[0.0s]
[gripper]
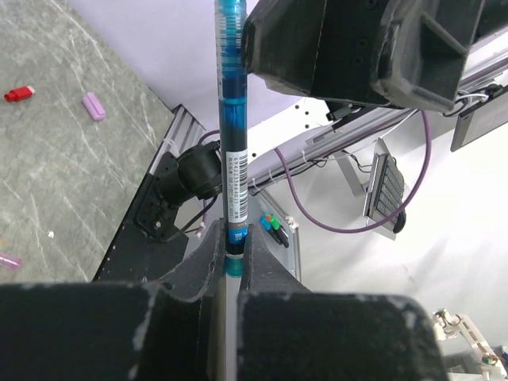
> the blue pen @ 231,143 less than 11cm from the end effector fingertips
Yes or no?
Yes.
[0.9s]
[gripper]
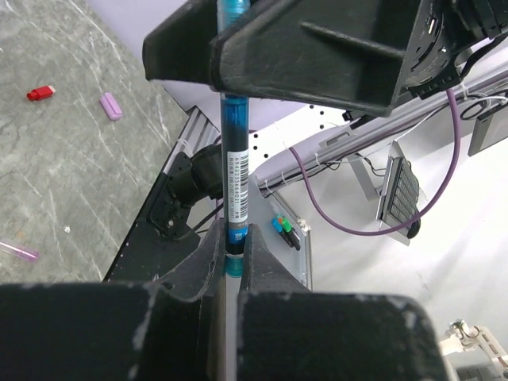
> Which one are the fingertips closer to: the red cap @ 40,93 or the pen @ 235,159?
The pen.
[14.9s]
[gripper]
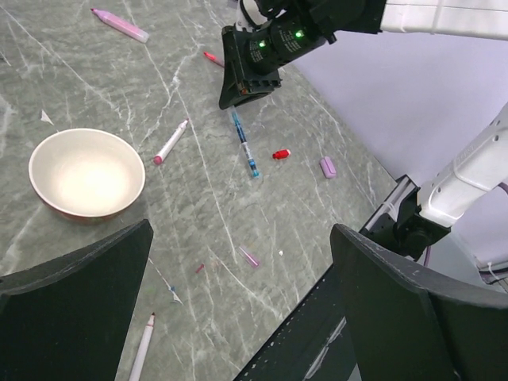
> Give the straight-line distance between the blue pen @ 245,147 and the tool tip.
41.9cm.
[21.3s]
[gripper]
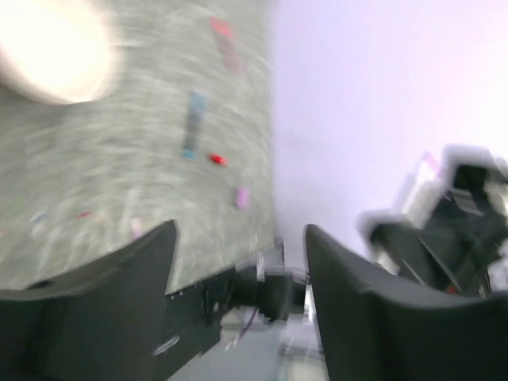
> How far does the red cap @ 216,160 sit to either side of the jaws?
6.6cm to the left.
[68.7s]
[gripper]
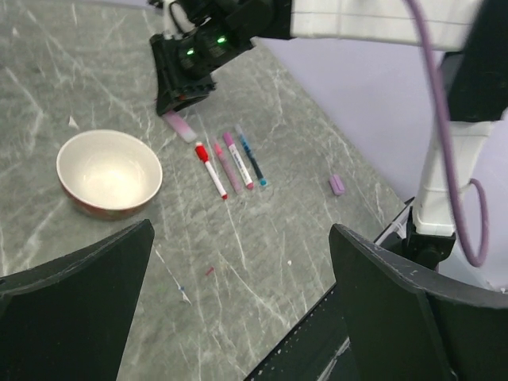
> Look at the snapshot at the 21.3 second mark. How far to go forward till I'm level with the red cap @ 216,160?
32.6cm.
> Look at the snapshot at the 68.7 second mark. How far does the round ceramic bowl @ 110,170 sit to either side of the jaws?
18.7cm to the left.
